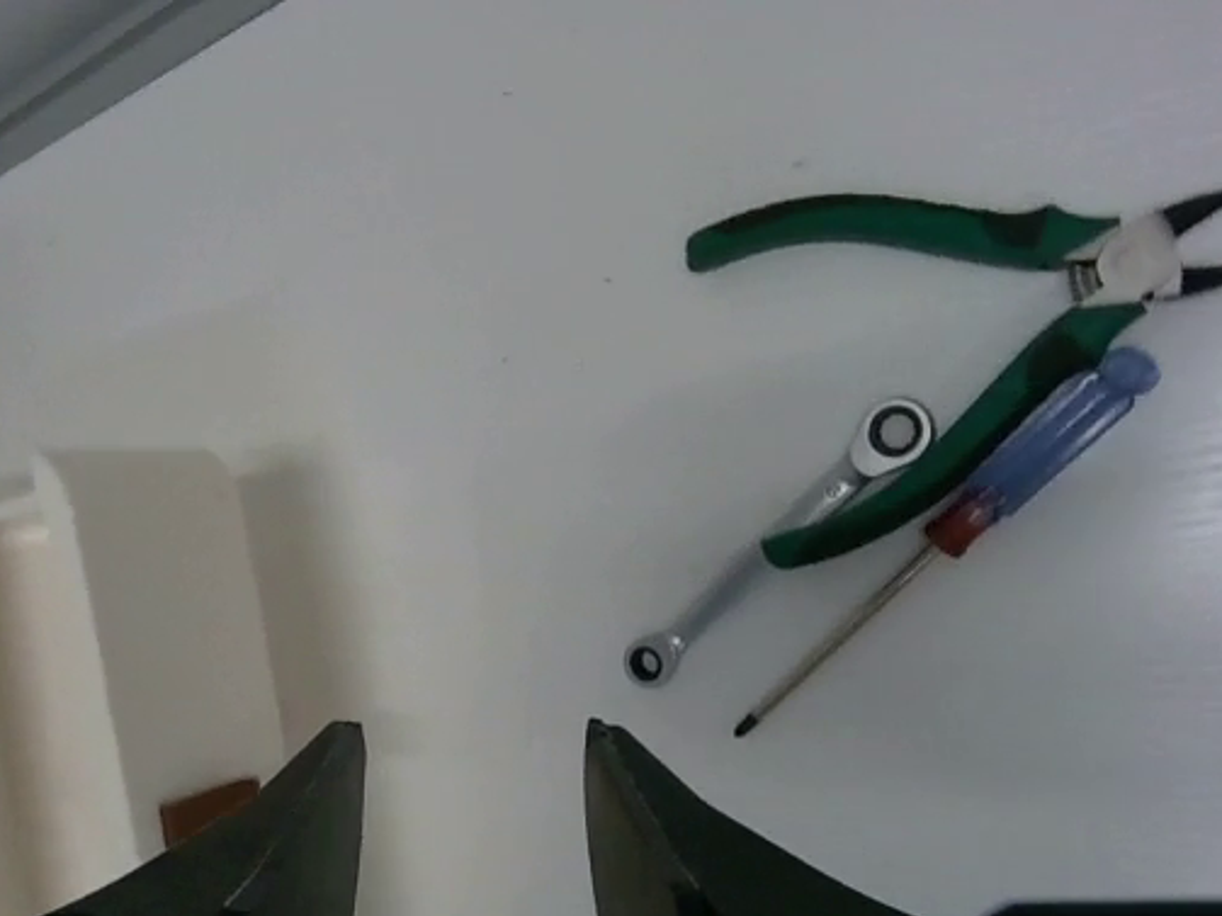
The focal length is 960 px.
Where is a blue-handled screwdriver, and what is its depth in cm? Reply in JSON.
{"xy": [1096, 399], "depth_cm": 26.2}
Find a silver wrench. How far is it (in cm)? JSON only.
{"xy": [892, 438], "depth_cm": 30.3}
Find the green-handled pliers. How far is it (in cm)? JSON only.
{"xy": [1123, 268], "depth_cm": 26.3}
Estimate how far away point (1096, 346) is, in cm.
26.2
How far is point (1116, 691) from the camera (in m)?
0.280
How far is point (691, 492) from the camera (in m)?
0.344
